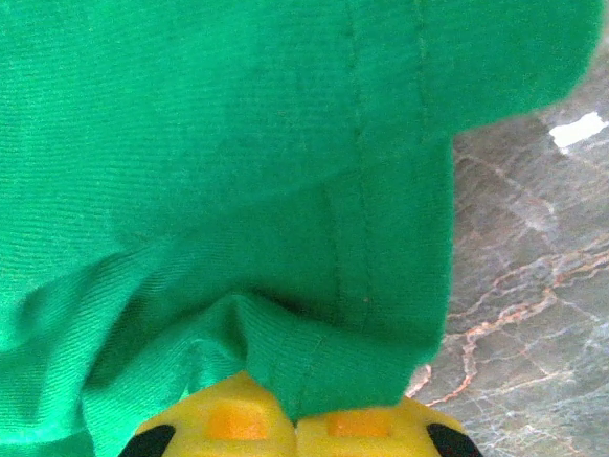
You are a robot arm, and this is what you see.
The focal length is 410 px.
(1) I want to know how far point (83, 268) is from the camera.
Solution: 6.9cm
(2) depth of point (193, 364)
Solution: 7.8cm
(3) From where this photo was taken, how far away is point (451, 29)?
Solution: 4.4cm
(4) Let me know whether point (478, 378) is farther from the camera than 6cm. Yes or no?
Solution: yes
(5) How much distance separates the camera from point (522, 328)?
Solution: 7.6cm
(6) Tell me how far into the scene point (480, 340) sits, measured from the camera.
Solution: 7.9cm
